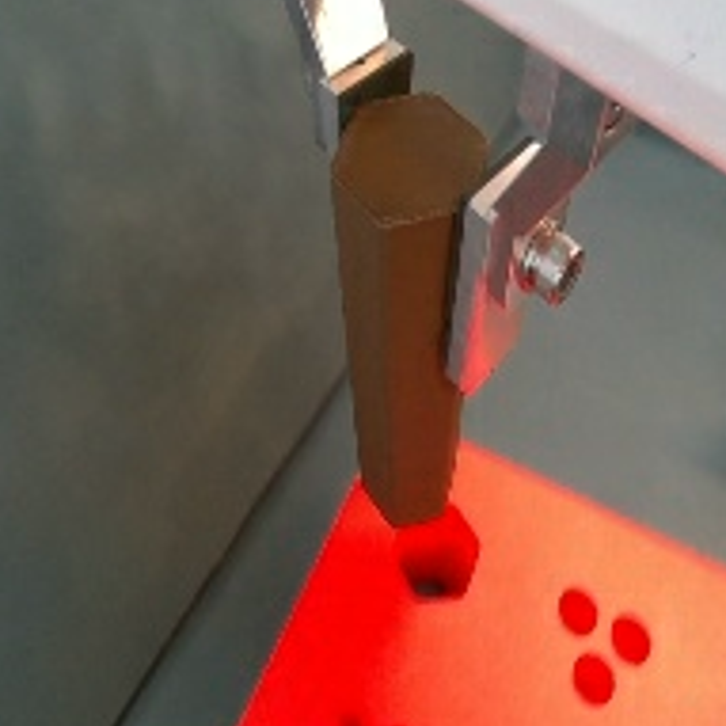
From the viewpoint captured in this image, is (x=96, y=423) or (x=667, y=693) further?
(x=96, y=423)

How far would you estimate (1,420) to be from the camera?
23.2cm

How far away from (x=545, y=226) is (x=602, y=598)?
15.4 cm

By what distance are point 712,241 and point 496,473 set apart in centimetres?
27.1

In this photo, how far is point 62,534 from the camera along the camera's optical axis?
24.1 cm

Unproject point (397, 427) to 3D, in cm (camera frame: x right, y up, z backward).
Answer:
(0.9, -1.2, -15.1)

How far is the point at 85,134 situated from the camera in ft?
0.880

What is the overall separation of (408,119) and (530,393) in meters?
0.235

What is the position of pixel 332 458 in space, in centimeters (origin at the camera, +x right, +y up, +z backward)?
(-1.6, -3.9, -32.0)

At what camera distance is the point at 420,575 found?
26.5cm

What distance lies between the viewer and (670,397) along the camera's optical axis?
34.1cm

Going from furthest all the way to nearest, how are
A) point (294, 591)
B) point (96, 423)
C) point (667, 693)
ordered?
1. point (294, 591)
2. point (96, 423)
3. point (667, 693)

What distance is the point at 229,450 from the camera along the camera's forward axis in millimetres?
293

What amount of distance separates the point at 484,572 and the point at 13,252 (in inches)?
8.30

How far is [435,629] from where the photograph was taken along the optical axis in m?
0.217

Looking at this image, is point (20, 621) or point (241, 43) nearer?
point (20, 621)

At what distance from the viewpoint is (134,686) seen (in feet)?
0.820

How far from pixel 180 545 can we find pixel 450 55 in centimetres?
32.0

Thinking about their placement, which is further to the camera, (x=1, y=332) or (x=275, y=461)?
(x=275, y=461)

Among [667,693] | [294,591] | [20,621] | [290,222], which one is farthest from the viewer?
[290,222]

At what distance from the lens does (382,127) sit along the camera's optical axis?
131 millimetres

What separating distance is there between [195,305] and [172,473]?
61 mm

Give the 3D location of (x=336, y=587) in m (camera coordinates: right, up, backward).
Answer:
(-0.010, -0.065, -0.227)
